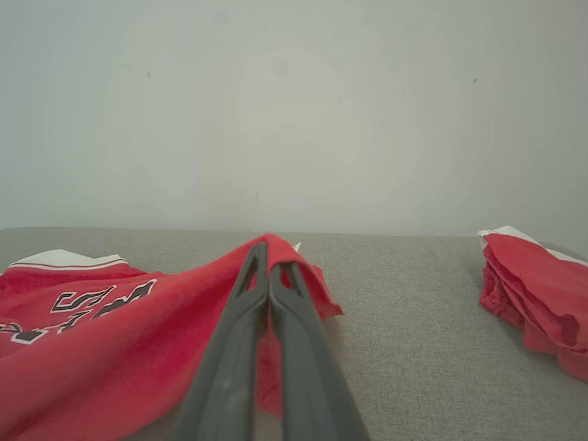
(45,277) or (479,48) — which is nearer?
(45,277)

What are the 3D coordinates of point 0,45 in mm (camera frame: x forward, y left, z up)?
(587, 610, 368)

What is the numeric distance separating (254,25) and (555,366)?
0.60 meters

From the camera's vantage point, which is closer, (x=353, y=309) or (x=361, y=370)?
(x=361, y=370)

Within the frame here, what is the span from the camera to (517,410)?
20.7 centimetres

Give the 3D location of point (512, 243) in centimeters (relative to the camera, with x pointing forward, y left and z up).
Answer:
(30.7, -22.3, -2.4)

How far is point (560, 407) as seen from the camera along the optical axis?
0.682 feet

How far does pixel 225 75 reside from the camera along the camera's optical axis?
0.56m

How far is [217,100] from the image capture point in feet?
1.88

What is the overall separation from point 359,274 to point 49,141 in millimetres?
745

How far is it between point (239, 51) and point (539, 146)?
1.792ft

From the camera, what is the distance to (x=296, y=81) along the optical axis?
543mm

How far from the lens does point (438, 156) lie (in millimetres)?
558

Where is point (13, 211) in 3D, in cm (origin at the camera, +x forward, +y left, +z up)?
(75.1, 75.5, 2.8)

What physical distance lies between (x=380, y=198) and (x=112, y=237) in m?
0.50

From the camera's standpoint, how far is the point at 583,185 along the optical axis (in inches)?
21.33

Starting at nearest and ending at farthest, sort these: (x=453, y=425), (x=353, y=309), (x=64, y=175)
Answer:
(x=453, y=425) < (x=353, y=309) < (x=64, y=175)

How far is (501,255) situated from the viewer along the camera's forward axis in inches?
11.54

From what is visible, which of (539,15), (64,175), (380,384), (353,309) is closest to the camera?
(380,384)

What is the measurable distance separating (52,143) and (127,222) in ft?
0.78

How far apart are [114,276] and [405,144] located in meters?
0.51

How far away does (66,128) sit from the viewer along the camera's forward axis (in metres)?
0.64

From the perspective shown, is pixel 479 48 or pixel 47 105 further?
pixel 47 105
